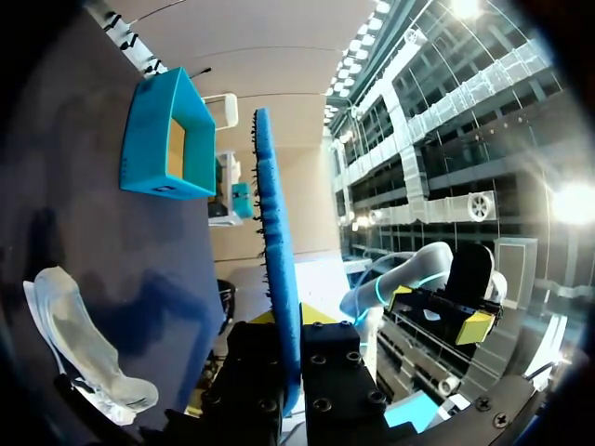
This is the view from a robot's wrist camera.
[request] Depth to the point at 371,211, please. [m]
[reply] 6.409
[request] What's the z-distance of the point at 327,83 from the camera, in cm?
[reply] 182.4
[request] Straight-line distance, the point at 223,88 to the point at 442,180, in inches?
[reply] 195.1
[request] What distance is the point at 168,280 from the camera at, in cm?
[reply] 49.9
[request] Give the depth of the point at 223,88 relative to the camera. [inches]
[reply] 68.9
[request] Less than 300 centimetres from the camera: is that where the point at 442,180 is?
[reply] nope
